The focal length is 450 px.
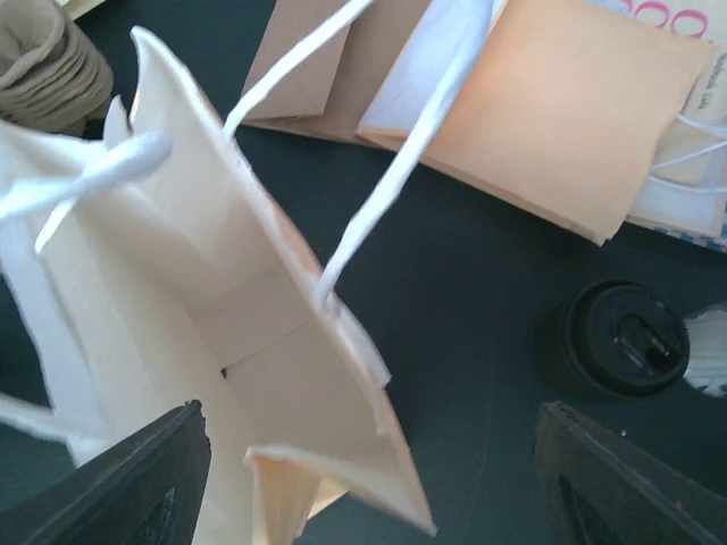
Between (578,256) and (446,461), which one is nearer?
(446,461)

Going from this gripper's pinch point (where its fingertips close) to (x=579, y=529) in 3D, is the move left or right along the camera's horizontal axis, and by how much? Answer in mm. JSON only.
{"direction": "right", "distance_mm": 36}

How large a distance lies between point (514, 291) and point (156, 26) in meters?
0.522

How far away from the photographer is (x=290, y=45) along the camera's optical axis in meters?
0.492

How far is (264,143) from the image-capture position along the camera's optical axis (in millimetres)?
476

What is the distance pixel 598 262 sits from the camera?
41.2 centimetres

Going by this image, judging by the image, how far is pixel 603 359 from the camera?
11.88 inches

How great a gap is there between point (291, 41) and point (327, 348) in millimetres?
344

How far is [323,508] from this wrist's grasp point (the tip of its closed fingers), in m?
0.303

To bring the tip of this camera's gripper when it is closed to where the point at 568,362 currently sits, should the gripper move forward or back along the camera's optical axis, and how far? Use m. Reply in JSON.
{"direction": "forward", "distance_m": 0.226}

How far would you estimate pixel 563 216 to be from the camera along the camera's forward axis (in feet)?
1.275

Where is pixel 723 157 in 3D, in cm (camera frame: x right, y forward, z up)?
(33.6, 40.5, 10.8)

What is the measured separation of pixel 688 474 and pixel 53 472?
0.528 meters

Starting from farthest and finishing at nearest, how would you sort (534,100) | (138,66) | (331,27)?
1. (138,66)
2. (331,27)
3. (534,100)

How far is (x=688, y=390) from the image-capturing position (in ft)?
1.223

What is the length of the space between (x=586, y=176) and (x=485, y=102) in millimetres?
114

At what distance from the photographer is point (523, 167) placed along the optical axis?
0.401m

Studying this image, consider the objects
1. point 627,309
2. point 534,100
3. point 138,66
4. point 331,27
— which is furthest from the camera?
point 138,66

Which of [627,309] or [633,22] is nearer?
[627,309]

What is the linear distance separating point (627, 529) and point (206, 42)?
1.975 ft

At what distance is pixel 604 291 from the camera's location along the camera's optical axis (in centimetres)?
31.5

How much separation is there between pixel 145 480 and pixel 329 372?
0.328 metres

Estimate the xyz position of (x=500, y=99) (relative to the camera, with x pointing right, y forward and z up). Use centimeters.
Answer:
(13.2, 41.4, 16.3)

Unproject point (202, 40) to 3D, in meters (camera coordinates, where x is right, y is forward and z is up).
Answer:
(-0.187, 0.528, 0.280)

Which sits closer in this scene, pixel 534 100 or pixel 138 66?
pixel 534 100

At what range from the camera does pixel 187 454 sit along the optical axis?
85 millimetres

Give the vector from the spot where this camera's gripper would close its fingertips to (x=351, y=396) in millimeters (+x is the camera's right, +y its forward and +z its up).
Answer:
(-9, 289, -73)
